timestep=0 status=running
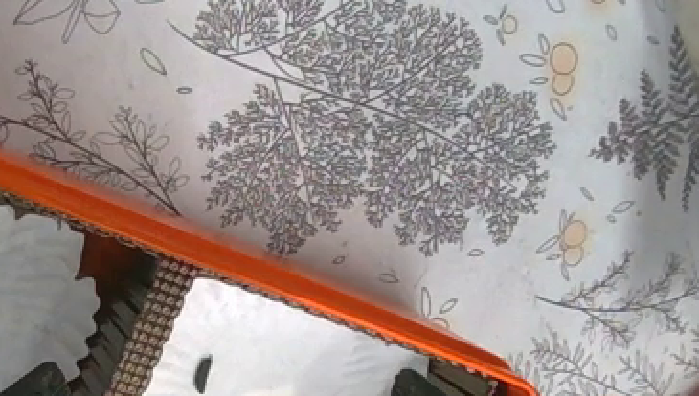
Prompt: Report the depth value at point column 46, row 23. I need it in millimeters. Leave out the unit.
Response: 200

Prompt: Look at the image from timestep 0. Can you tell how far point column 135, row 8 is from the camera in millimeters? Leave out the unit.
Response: 210

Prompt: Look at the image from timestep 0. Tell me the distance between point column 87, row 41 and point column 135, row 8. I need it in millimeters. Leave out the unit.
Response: 15

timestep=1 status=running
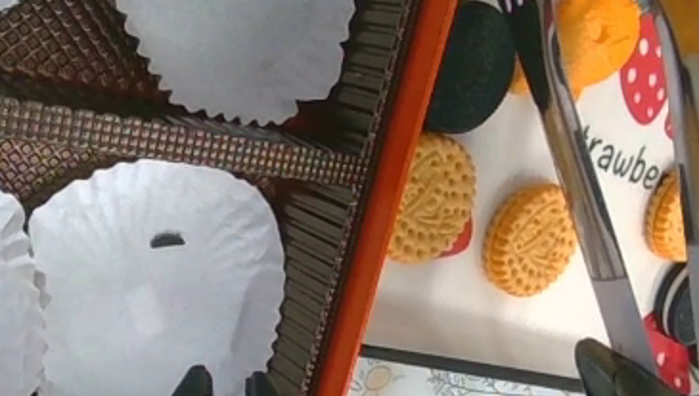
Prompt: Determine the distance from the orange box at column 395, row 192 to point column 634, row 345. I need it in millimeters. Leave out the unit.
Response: 98

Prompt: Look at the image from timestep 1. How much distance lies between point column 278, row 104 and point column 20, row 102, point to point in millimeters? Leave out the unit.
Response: 78

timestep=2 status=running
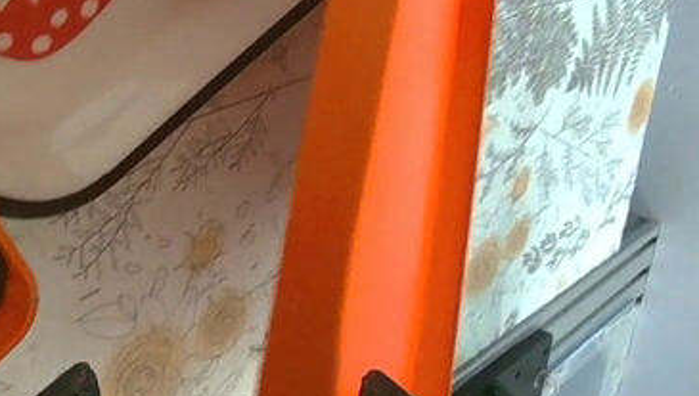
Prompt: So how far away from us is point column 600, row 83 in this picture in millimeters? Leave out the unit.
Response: 566

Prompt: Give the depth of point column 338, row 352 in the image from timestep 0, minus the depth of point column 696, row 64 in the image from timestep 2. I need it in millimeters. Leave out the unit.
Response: -450

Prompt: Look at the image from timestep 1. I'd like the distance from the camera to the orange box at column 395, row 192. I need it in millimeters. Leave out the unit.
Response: 236

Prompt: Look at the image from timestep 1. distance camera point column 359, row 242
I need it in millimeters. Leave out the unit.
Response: 242

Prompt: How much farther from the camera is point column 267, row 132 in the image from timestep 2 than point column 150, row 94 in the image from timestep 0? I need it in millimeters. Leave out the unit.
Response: 102

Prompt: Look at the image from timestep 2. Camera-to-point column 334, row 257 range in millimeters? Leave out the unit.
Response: 154

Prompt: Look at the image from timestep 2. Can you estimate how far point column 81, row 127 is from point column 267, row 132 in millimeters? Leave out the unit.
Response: 88

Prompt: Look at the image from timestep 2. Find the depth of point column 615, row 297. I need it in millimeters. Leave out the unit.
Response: 724

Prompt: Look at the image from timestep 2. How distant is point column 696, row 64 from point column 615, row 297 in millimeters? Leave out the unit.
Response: 197

